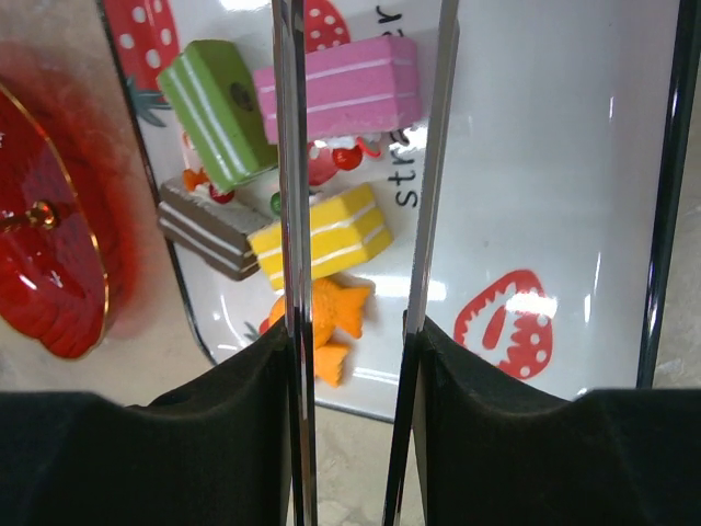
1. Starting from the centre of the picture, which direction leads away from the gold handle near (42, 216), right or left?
Right
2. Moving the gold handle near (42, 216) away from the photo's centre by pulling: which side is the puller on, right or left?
Left
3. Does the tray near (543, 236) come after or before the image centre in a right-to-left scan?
Before
